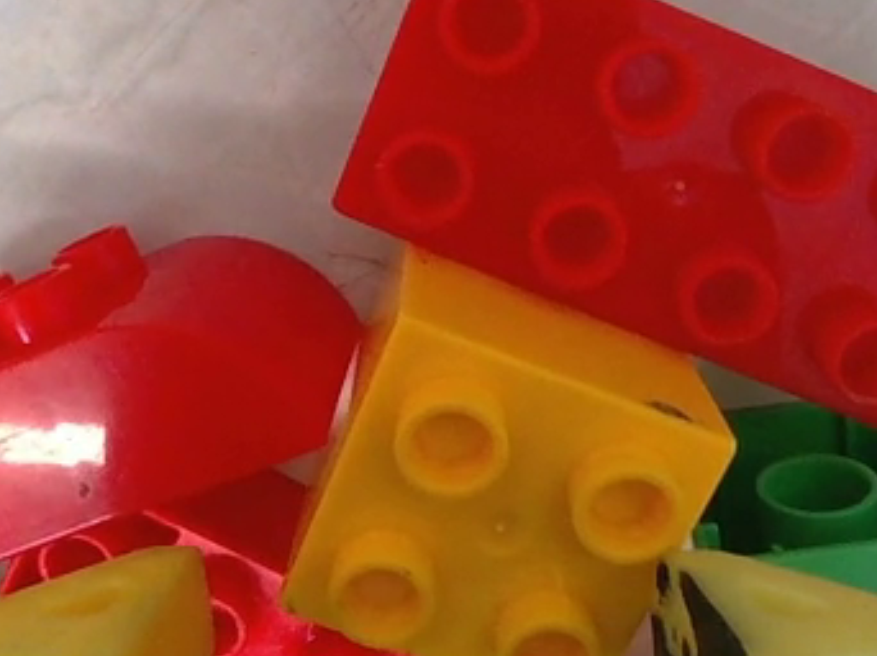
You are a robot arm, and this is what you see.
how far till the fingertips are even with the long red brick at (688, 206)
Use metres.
0.023
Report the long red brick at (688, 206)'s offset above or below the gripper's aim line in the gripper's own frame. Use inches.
1.2 up
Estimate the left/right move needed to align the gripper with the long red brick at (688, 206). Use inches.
1.0 right
